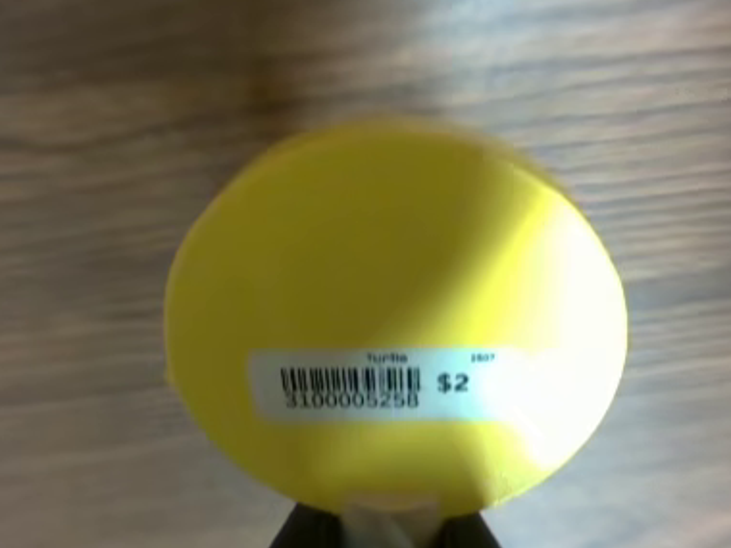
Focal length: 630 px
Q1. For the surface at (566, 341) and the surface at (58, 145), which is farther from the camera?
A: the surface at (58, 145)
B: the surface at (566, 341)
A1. A: the surface at (58, 145)

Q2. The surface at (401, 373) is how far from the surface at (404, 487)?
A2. 16 mm

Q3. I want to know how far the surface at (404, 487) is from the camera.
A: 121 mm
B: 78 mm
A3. B: 78 mm

